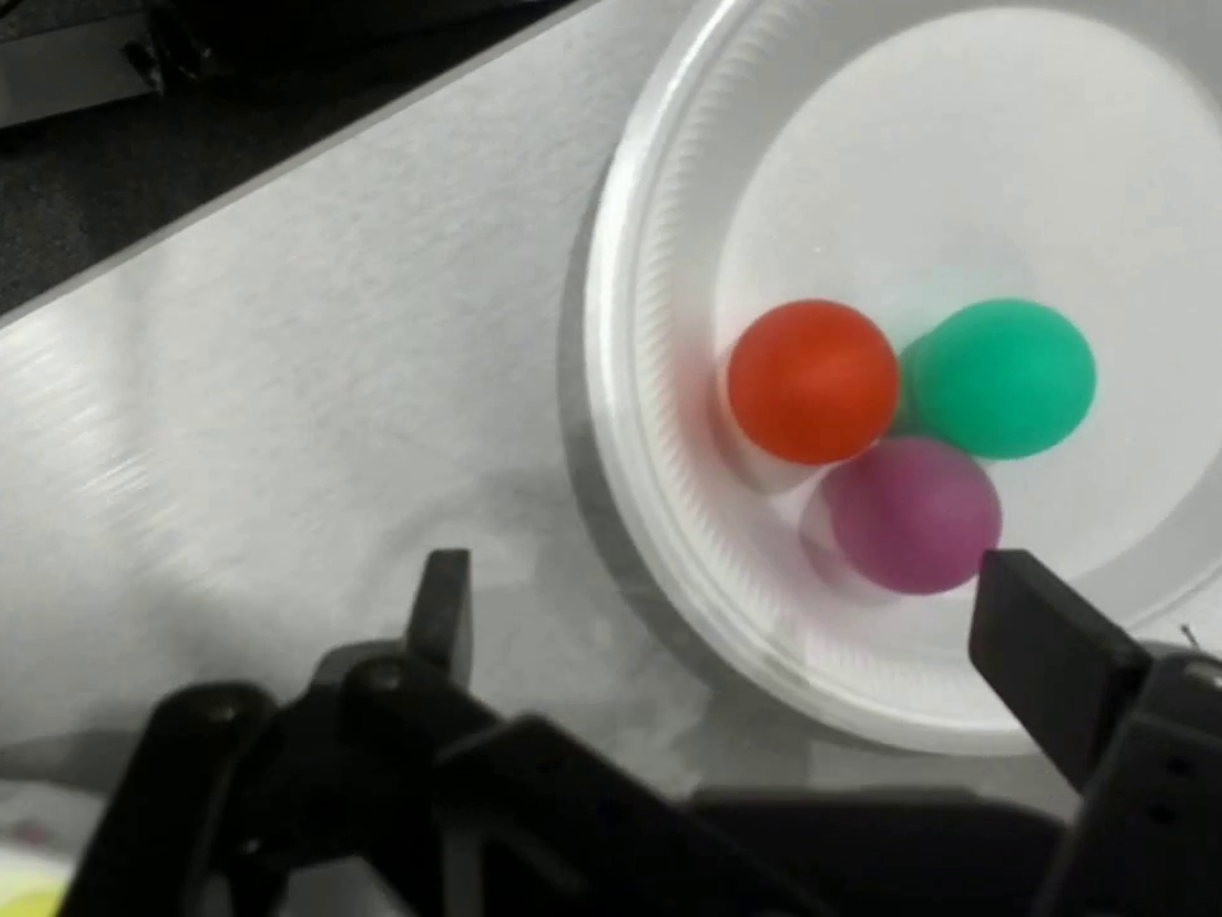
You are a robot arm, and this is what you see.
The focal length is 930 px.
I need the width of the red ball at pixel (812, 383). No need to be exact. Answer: Somewhere near 37 millimeters.
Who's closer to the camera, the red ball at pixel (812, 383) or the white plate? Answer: The red ball is closer to the camera.
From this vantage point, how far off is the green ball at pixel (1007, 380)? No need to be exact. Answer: I'd say 212 millimeters.
